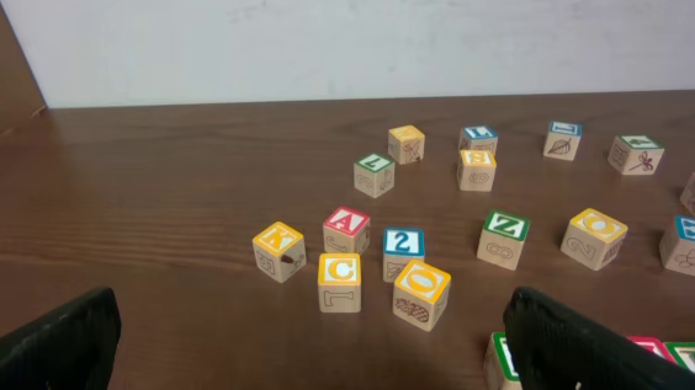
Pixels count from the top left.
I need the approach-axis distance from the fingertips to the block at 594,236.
16.9 cm
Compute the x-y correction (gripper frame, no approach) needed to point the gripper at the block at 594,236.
Right: 21.0 cm and down: 10.1 cm
